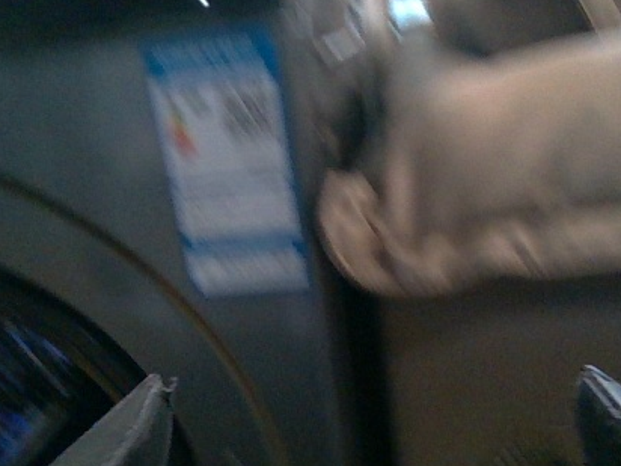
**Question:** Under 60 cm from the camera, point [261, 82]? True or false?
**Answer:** True.

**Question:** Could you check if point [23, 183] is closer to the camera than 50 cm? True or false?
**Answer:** True.

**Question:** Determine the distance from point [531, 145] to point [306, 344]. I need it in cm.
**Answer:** 16.2 cm.

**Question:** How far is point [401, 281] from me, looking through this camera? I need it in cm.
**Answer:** 30.1 cm.

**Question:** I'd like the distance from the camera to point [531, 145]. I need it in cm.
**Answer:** 31.0 cm.

